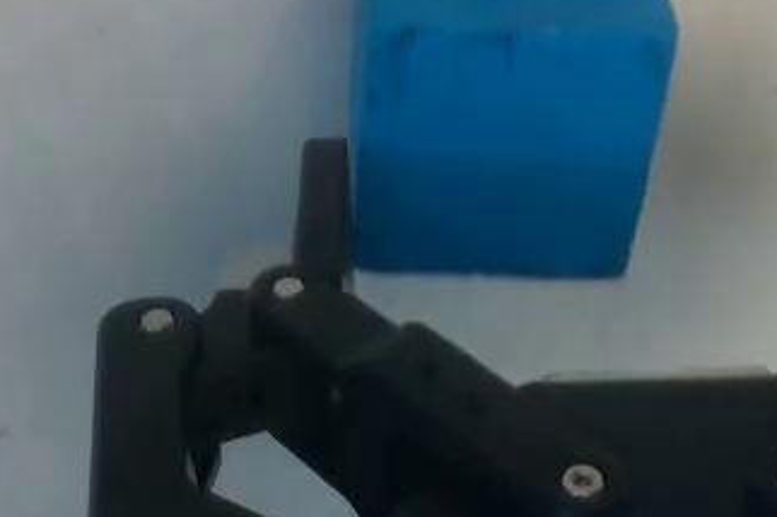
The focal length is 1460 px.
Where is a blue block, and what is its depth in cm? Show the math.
Pixel: (515, 42)
Endpoints: (352, 75), (666, 88)
Apparent size = sqrt((666 - 352)**2 + (88 - 75)**2) = 314 px
Actual size ~ 5.0 cm
Distance = focal length * actual size / apparent size = 1460 * 5.0 / 314 = 23.2 cm
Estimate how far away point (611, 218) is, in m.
0.251
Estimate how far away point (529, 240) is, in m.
0.253
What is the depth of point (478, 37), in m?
0.226
